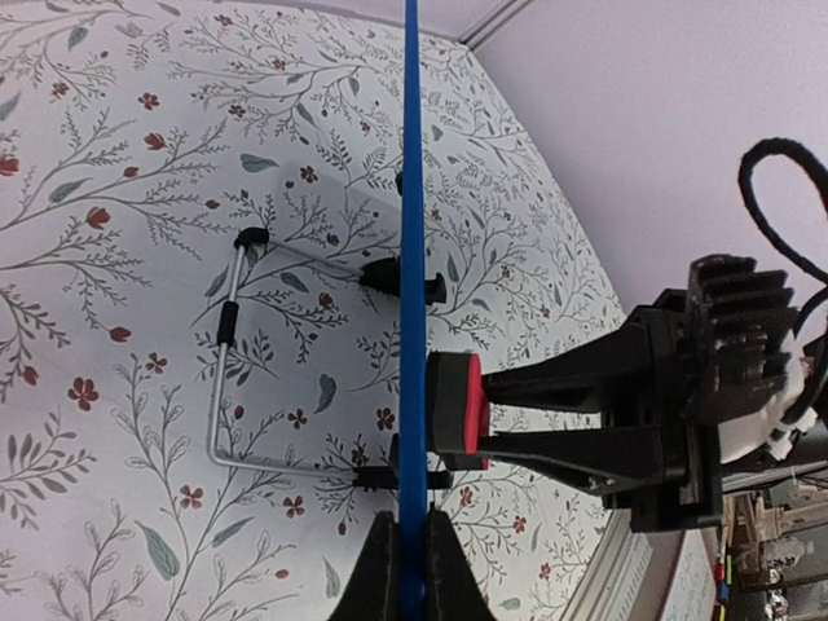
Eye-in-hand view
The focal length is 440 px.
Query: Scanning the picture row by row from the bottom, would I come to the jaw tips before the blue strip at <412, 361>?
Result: Yes.
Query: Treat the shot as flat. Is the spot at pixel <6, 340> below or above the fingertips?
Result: The spot at pixel <6, 340> appears above the fingertips in the shot.
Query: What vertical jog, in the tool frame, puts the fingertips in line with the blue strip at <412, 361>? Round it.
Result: Move 3 cm up.
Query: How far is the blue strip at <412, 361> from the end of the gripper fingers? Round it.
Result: Distance is 4 cm.
